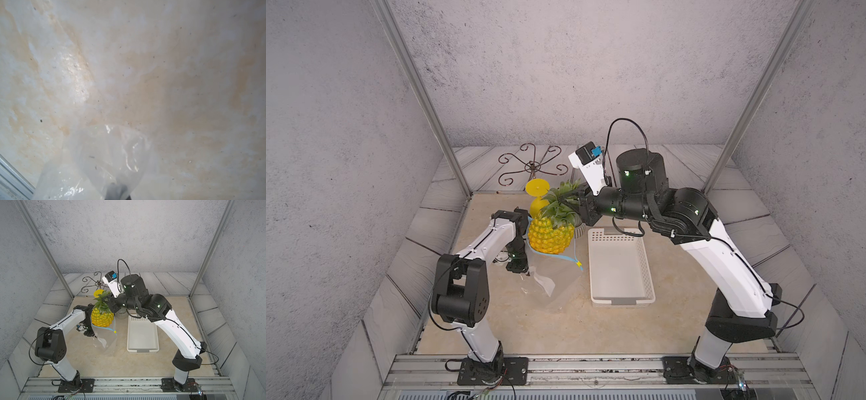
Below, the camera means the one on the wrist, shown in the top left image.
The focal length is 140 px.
### Find the distance between the spot at (x=104, y=78) and the camera. Give it in cm.
13.4 cm.

### how far is it the spot at (x=107, y=77) to the spot at (x=200, y=60)
Give it in cm.
8.2 cm.

### Measured from the camera, is the spot at (x=213, y=12) farther than the spot at (x=107, y=77)?
No.

